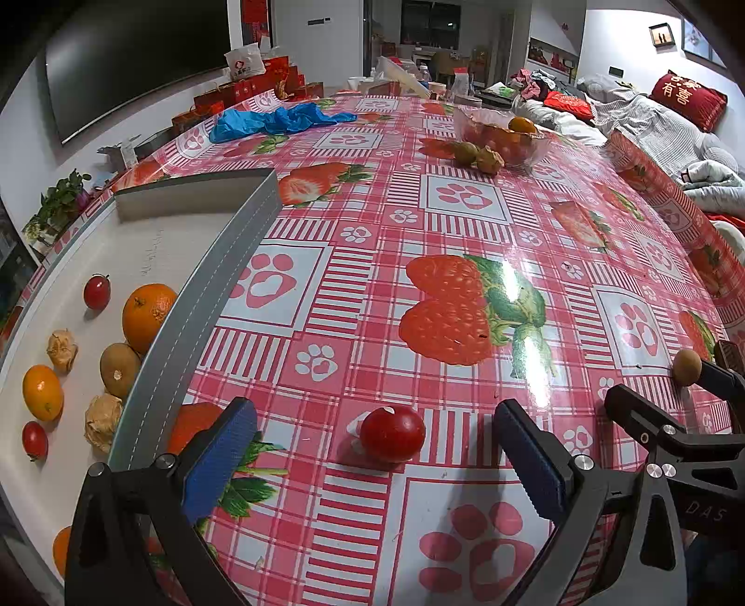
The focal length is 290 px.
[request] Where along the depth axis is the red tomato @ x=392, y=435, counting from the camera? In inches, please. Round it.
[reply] About 4 inches
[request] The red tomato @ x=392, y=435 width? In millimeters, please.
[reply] About 24 millimeters
